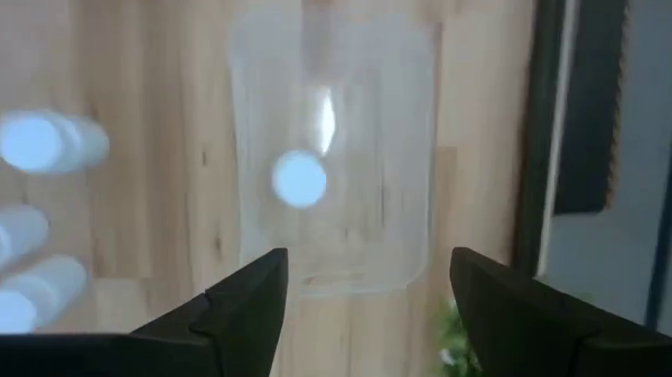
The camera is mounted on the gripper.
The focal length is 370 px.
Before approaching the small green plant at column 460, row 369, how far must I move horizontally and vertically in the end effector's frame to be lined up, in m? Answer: 0.081 m right, then 0.156 m down
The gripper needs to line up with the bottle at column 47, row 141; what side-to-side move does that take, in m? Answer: 0.190 m left
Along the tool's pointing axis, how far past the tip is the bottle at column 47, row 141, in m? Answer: 0.126 m
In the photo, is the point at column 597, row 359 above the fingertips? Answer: no
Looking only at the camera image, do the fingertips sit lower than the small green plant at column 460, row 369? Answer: no
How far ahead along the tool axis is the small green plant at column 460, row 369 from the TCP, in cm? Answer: 11.0 cm
